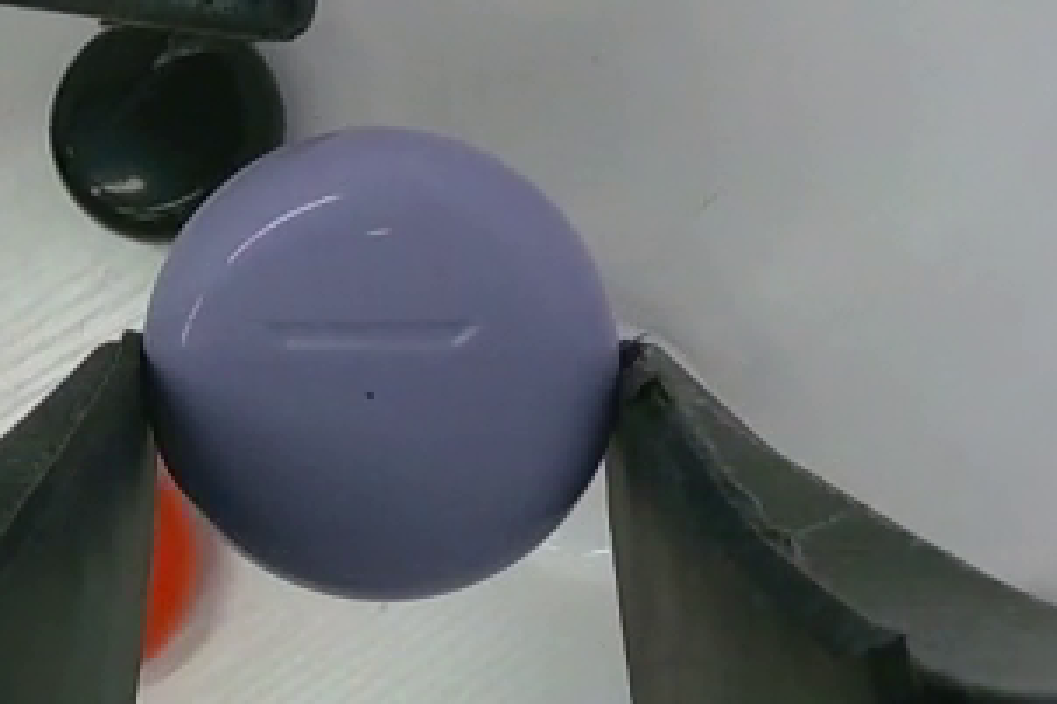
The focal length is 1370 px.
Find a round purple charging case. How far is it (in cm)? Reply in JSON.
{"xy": [379, 313], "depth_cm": 13.0}
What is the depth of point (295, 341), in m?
0.131
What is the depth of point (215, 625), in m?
0.274
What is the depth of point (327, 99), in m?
0.293
